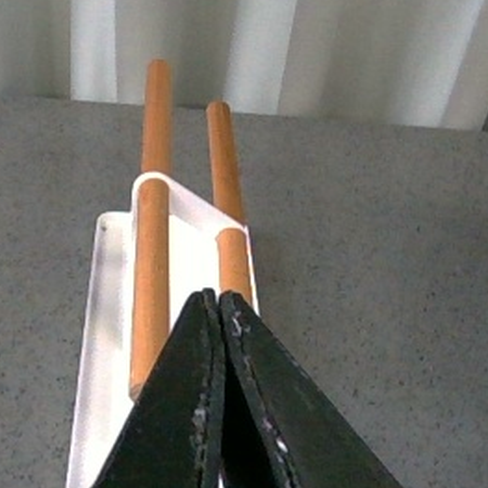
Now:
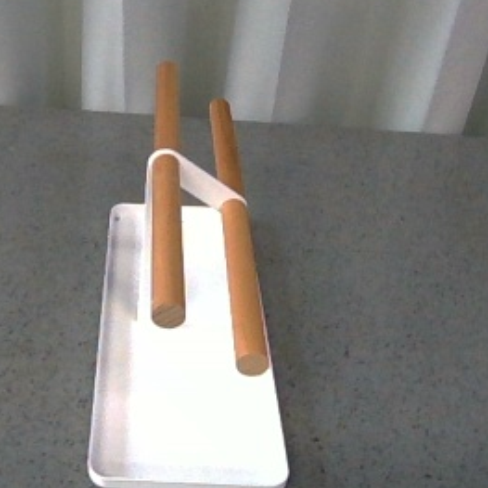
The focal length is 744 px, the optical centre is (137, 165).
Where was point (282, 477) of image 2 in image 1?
out of view
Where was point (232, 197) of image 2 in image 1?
[230, 226]
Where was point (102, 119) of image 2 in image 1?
[92, 111]
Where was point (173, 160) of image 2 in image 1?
[162, 185]
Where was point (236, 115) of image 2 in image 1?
[238, 111]
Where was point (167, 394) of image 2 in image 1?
hidden
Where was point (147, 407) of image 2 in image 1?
hidden
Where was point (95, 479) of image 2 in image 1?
out of view
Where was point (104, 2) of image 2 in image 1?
out of view
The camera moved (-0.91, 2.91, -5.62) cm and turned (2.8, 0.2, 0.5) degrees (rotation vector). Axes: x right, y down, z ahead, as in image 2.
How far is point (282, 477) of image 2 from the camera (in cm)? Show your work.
In image 1: out of view, so can't triangulate
Depth by eye ≈ 38.6 cm
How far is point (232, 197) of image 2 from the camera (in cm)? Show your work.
In image 1: (230, 226)
Lens distortion: small
With the camera's turn undone = (230, 226) rotated by (-2.8, -0.2, -0.5) degrees = (229, 262)
Shift in y = 262 - 197 = 65 px
Pixels from centre = 262 - 165 = 97 px
Depth = (focal length · move down - pixels from centre · move ahead) / shift = (744 · 2.91 - 97 · (-5.62)) / 65 = (2165.04 - (-545.14)) / 65 = 2710.18 / 65 = 41.7 cm
